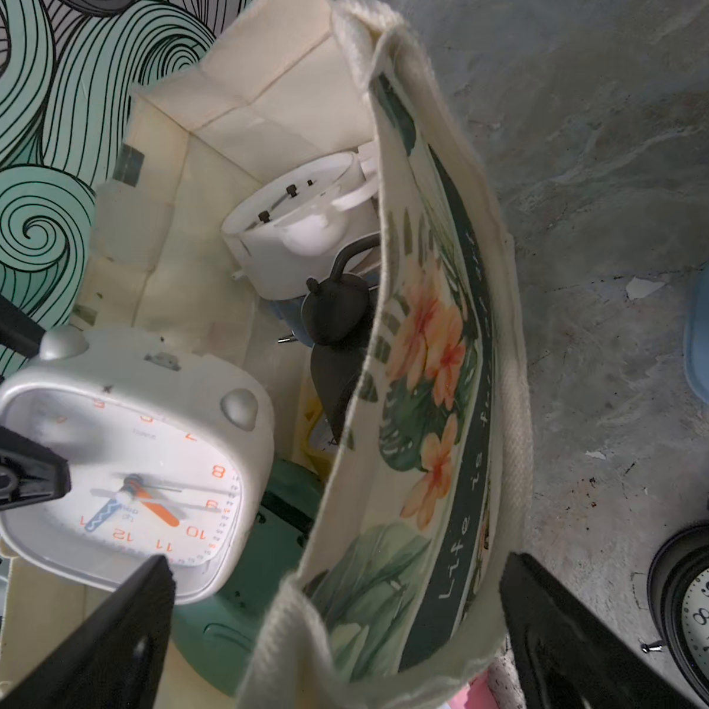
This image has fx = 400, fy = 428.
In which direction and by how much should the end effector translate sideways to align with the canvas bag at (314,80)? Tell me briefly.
From here, 1.0cm to the left.

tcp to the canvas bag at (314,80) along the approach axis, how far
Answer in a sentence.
That'd be 17.1cm.

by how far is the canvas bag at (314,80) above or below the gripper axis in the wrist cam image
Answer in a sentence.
I'd say 11.2cm up.

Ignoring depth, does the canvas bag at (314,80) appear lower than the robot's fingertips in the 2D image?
No.

